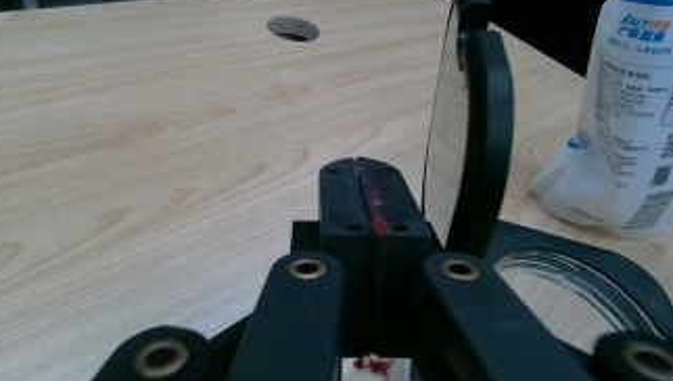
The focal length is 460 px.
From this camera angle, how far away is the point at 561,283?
16.9 cm

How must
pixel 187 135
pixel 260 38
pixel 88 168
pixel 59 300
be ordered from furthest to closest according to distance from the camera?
pixel 260 38
pixel 187 135
pixel 88 168
pixel 59 300

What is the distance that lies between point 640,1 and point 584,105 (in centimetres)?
6.2

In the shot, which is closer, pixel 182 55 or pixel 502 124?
pixel 502 124

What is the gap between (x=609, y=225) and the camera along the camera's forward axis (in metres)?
0.290

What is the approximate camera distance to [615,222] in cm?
28.7

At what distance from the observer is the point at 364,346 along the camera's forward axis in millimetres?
84

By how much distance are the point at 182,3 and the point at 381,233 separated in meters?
0.401

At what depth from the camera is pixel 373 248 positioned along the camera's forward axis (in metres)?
0.082

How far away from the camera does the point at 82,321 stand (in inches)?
7.41

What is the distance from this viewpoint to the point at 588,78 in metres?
0.261

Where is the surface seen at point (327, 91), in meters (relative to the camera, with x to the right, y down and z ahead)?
(-0.008, -0.078, 0.354)

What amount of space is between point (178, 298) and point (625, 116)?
24.4cm

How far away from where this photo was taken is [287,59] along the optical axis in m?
0.375

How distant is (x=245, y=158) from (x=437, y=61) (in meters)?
0.239

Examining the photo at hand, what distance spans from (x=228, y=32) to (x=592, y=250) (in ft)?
1.072

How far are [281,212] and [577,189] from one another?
0.577 ft

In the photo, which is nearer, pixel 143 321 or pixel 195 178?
pixel 143 321

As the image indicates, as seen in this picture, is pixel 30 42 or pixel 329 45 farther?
pixel 329 45

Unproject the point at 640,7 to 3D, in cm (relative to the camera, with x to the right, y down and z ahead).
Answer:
(14.8, -8.9, 22.4)

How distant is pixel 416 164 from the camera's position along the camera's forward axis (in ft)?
1.032

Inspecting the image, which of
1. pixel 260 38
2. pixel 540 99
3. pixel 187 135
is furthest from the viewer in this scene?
pixel 540 99

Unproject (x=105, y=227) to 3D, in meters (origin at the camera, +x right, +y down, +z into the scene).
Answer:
(-0.116, 0.018, 0.223)
